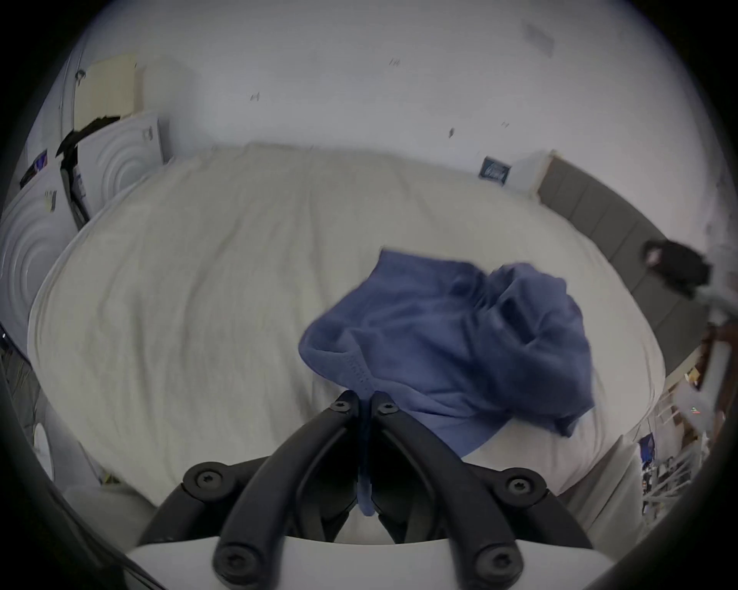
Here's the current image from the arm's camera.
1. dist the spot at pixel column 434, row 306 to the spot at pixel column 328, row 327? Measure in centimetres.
~12.7 centimetres
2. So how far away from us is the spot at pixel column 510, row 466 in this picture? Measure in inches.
~5.6 inches
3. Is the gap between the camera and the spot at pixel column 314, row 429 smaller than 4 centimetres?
no
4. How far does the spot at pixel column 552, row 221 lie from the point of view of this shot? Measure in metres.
~0.662 metres
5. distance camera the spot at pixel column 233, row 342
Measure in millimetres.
~191 millimetres
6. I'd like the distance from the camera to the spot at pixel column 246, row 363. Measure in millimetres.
~180 millimetres
